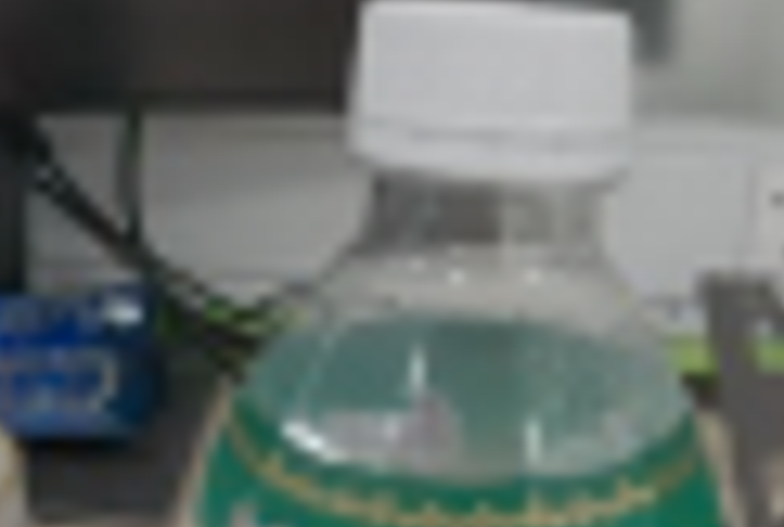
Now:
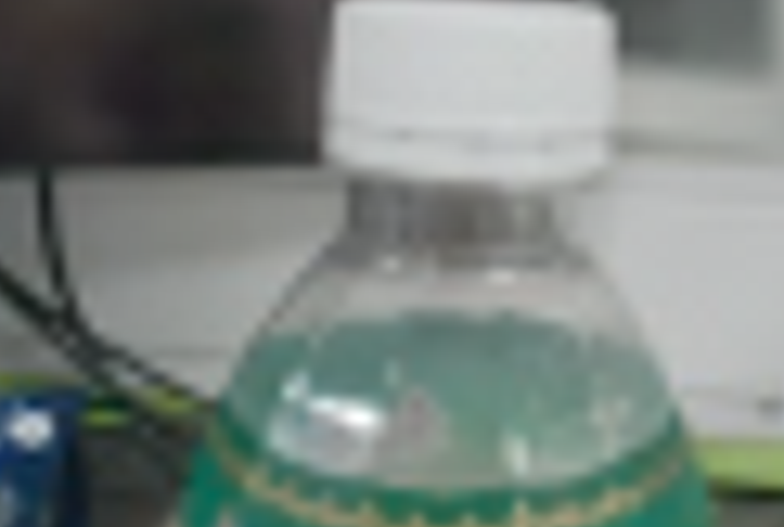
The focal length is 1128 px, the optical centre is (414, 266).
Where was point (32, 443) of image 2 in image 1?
[125, 324]
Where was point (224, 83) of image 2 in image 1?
[285, 48]
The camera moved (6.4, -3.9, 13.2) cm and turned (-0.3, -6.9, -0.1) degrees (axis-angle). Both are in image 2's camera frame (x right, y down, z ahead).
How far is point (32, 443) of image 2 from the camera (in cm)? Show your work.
In image 1: (125, 324)
Lens distortion: too large to triangulate
Depth: about 37.6 cm
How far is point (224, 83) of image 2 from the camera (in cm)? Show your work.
In image 1: (285, 48)
Lens distortion: small
With the camera's turn undone = (285, 48) rotated by (0.3, 6.9, 0.1) degrees = (422, 43)
Shift in x = 422 - 224 = 198 px
Pixels from centre = 422 - 414 = 8 px
Depth = (focal length * move right - pixels from centre * move ahead) / shift = (1128 * 6.4 - 8 * 13.2) / 198 = (7219.2 - 105.6) / 198 = 7113.6 / 198 = 35.9 cm
